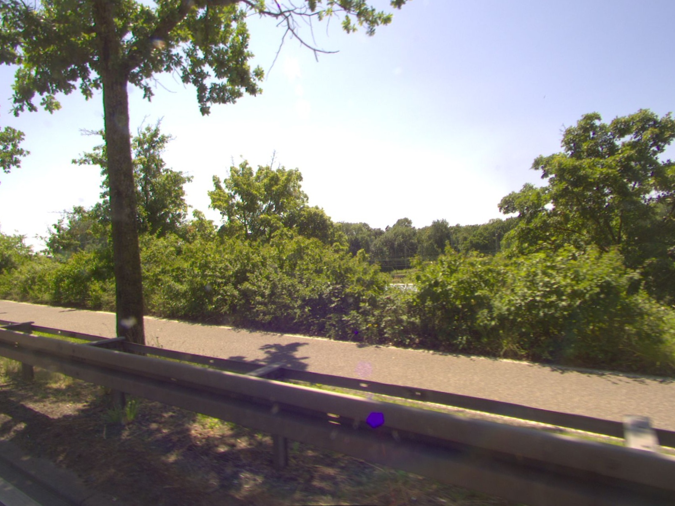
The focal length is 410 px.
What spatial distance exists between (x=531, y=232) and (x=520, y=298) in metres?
5.92

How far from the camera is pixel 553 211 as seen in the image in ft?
32.9

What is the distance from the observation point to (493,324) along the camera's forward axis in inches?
215

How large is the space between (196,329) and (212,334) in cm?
69

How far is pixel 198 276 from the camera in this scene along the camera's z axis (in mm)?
9008

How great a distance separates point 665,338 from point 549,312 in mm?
1236

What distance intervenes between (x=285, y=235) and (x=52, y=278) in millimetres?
8080

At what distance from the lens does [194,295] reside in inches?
376

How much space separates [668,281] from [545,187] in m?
3.88

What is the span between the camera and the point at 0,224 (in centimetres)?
2006

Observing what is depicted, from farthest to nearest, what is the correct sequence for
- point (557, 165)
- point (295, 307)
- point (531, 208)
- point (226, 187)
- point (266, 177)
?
point (266, 177), point (226, 187), point (531, 208), point (557, 165), point (295, 307)

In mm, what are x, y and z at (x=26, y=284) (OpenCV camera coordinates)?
(-11355, 1111, 15083)

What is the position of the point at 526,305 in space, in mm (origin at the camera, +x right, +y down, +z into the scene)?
(2371, 634, 5191)

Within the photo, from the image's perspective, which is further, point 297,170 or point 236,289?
point 297,170

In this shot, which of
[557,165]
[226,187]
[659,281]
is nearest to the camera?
[659,281]

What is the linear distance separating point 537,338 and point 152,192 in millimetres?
14672

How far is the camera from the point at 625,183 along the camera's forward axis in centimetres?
958

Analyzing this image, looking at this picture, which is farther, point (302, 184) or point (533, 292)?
point (302, 184)

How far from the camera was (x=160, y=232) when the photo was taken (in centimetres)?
1465

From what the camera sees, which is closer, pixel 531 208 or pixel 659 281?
pixel 659 281

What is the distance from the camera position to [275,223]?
436 inches

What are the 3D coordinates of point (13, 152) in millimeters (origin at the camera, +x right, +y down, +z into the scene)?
(-10466, -3134, 13406)

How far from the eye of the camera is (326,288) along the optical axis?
7287 millimetres
